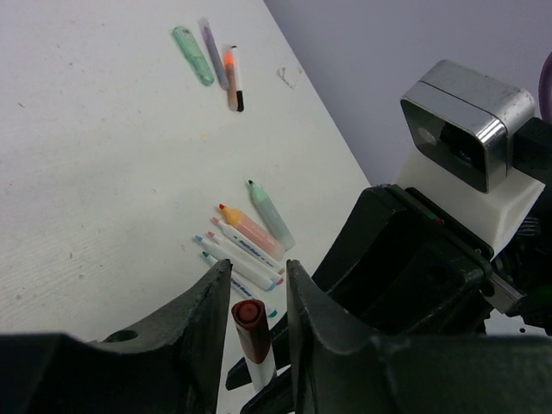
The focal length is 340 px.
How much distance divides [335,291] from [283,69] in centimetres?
55.5

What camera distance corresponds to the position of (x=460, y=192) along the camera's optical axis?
145mm

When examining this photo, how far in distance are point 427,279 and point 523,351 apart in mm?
107

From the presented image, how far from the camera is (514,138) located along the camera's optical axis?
0.367 ft

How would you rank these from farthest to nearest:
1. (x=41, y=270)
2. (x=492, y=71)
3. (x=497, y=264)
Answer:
(x=492, y=71)
(x=41, y=270)
(x=497, y=264)

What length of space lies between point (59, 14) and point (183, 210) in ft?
0.778

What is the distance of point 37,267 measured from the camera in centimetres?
25.0

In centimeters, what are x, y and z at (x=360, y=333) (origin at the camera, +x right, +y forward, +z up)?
(1.7, 7.3, -2.7)

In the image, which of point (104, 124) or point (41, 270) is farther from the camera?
point (104, 124)

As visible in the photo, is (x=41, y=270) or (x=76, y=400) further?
(x=41, y=270)

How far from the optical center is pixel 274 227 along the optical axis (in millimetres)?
437

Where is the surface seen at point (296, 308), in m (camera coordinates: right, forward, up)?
(0.004, 0.096, -0.028)

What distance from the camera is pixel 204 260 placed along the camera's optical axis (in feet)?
1.163

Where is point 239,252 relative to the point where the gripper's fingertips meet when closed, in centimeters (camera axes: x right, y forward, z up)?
(-3.9, 23.2, -2.4)

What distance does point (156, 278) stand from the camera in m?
0.311

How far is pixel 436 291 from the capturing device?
0.132m

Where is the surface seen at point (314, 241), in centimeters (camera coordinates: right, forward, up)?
(4.9, 49.9, -4.8)

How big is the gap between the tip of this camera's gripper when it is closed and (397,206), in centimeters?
6.7

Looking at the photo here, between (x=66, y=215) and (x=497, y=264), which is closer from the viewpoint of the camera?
(x=497, y=264)

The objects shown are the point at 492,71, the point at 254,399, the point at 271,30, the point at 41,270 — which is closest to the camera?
the point at 254,399

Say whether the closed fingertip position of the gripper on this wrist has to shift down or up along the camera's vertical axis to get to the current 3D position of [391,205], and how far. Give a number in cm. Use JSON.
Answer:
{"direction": "up", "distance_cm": 2.6}

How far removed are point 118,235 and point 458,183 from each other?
0.275 meters

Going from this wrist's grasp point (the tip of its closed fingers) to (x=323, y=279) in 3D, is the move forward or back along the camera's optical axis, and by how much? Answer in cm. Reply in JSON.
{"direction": "forward", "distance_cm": 2.1}

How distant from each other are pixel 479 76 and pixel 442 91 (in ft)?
0.042

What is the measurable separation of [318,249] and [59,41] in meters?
0.394

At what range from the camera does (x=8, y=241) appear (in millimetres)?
244

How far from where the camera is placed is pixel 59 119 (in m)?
0.302
